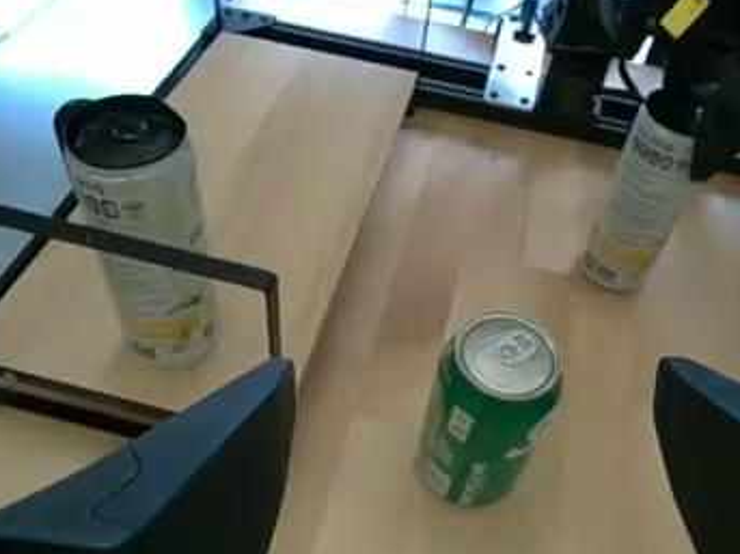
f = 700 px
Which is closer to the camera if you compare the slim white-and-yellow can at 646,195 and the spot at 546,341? The spot at 546,341
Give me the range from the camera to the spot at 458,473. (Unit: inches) 15.4 in
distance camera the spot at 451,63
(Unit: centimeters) 73.3 cm
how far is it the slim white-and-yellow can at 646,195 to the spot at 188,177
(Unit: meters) 0.311 m
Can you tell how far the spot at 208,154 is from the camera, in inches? 21.9 in
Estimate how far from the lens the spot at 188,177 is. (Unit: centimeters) 33.1 cm
